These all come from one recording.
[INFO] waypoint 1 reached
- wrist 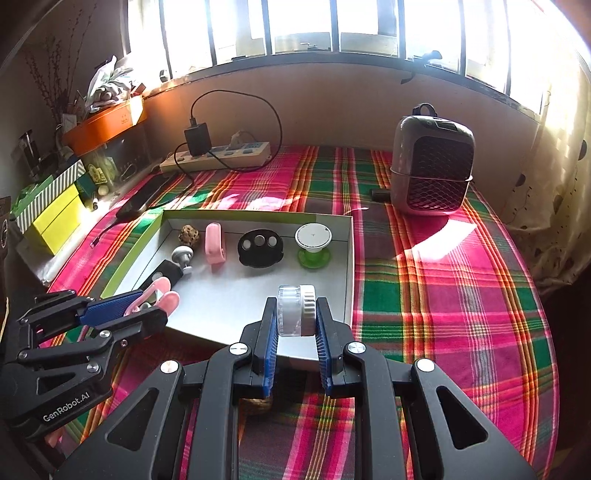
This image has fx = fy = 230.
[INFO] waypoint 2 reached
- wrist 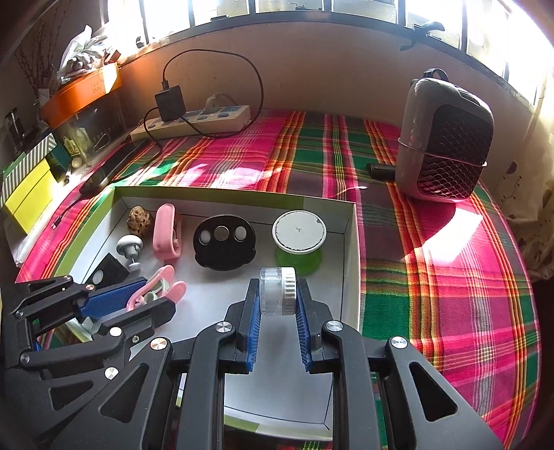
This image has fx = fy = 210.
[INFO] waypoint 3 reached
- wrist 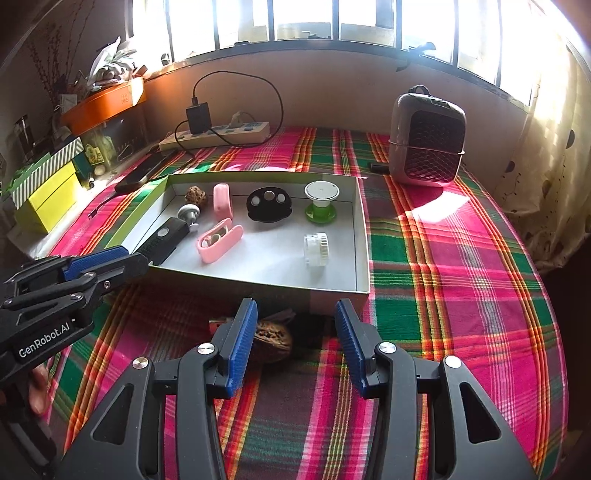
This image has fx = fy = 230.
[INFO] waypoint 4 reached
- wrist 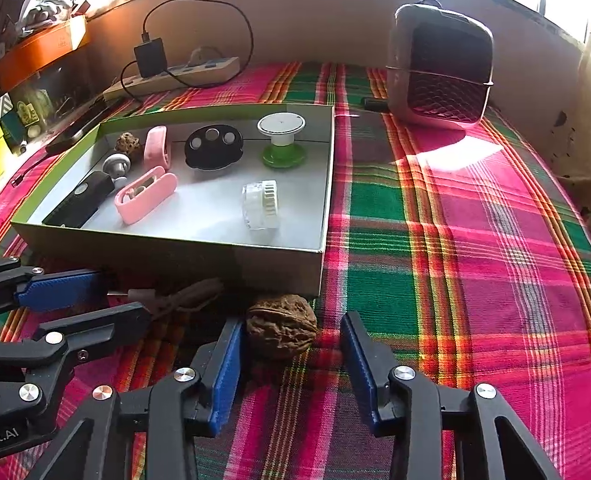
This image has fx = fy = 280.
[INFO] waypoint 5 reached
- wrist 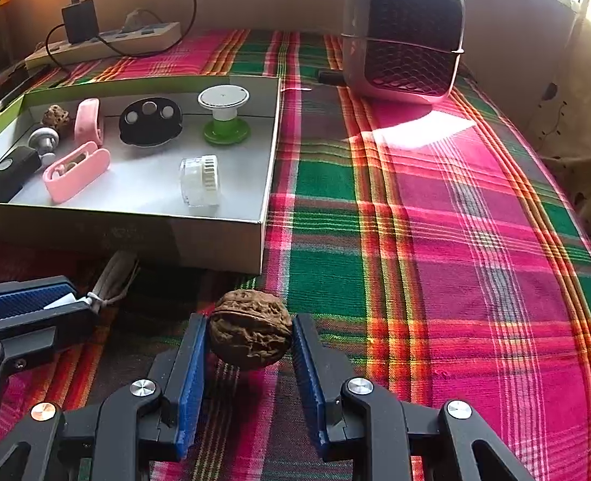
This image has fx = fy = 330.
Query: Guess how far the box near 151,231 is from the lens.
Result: 13.2cm
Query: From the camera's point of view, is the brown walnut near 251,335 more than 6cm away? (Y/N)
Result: Y
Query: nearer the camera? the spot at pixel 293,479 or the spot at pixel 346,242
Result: The spot at pixel 293,479
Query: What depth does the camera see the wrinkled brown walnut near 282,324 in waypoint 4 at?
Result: 10.8cm
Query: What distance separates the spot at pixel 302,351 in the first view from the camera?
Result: 16.8cm
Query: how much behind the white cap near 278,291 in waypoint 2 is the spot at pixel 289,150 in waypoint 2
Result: 16.6cm
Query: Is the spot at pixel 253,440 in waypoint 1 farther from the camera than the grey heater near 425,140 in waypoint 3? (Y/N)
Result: N
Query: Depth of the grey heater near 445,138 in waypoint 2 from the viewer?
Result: 13.2cm
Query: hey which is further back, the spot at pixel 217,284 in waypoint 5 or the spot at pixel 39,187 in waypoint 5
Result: The spot at pixel 39,187 in waypoint 5
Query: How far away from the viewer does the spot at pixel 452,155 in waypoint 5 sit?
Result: 24.7cm
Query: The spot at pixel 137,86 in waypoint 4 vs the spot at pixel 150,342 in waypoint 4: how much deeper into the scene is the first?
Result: 25.3cm
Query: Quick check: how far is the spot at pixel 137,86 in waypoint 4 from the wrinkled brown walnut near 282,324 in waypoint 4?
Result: 48.0cm
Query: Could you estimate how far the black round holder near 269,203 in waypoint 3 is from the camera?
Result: 22.8cm
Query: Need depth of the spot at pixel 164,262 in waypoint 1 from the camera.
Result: 21.5cm
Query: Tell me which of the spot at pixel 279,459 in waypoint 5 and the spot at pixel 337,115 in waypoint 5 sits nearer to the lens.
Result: The spot at pixel 279,459 in waypoint 5
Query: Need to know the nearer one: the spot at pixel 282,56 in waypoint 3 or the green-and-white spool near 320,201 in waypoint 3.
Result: The green-and-white spool near 320,201 in waypoint 3
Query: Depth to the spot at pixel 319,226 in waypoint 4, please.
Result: 16.7cm
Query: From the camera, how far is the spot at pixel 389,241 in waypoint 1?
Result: 24.9cm
